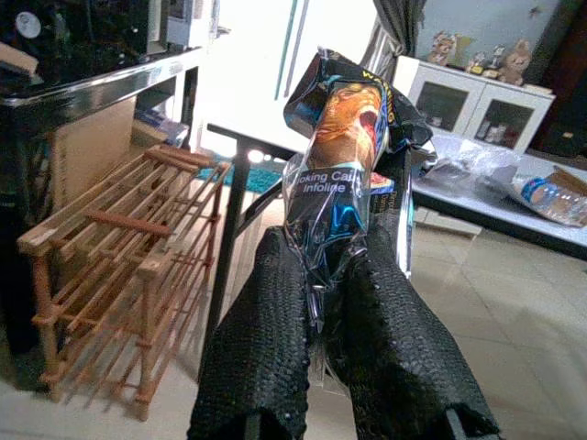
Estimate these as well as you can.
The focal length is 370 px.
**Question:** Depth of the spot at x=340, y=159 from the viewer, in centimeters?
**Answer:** The spot at x=340, y=159 sits about 10.1cm away.

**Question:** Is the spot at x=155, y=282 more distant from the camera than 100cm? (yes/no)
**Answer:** No

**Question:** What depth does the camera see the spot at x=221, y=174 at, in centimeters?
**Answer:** It's 99.9cm away.

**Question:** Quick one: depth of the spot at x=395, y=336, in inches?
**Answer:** 2.3in, roughly.

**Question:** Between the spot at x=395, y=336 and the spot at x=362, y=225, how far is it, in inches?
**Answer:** Looks like 1.2in.

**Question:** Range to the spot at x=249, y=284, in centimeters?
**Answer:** Looks like 7.2cm.

